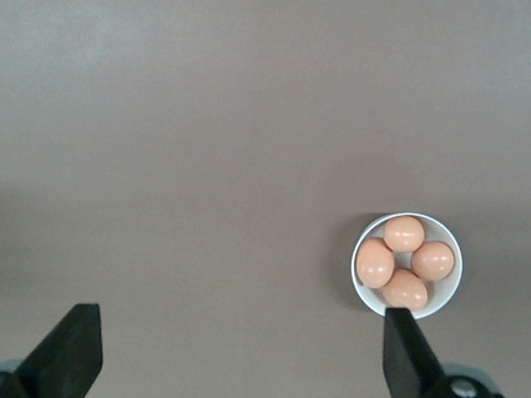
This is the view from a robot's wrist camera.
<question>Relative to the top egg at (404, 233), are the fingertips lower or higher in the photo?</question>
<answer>Lower</answer>
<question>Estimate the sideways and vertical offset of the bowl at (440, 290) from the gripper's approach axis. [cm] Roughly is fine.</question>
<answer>19 cm to the right, 14 cm down</answer>
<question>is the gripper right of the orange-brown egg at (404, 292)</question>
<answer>Nope</answer>
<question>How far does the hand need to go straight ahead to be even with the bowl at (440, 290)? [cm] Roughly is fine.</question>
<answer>34 cm</answer>
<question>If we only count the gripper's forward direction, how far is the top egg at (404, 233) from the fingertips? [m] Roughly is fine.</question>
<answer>0.34 m</answer>
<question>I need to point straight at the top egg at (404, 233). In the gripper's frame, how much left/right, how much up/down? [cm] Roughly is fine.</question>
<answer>15 cm to the right, 8 cm down</answer>
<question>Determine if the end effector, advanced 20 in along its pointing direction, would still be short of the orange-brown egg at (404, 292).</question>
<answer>Nope</answer>
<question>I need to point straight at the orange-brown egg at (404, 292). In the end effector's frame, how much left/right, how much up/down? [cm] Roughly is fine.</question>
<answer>15 cm to the right, 14 cm down</answer>
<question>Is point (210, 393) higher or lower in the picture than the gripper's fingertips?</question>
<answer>Lower</answer>
